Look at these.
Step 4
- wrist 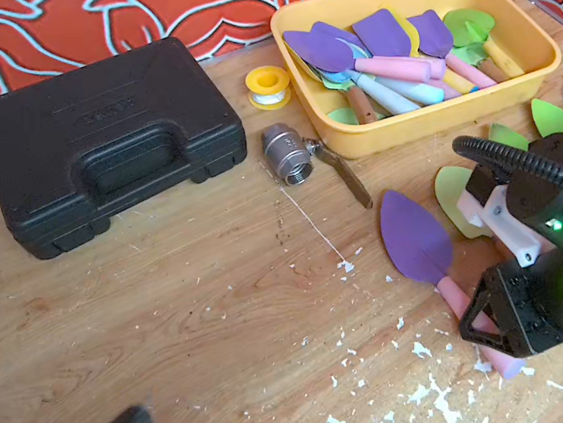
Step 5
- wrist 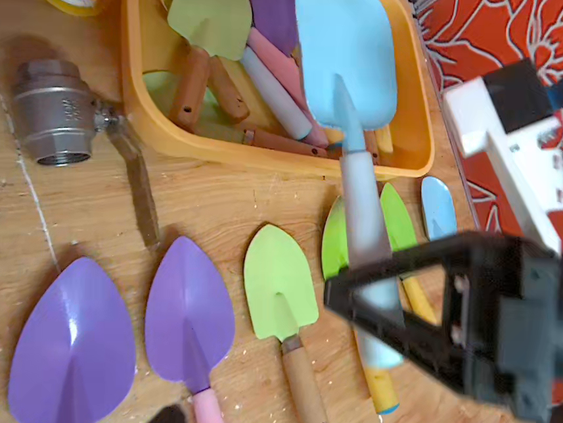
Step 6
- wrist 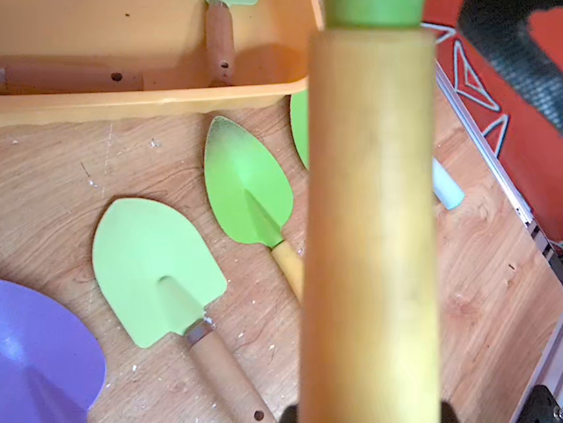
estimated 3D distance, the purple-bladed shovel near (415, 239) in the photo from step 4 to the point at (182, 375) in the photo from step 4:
10.1 in
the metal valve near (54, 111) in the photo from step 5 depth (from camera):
12.9 in
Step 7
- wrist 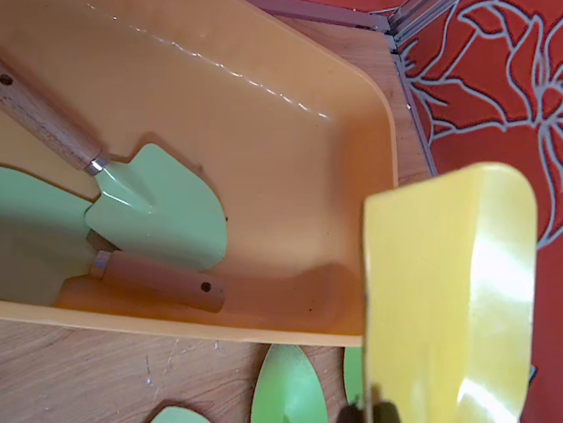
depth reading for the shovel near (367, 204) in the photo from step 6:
2.6 in
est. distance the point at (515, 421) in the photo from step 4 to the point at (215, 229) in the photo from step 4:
13.4 in
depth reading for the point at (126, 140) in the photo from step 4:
19.6 in
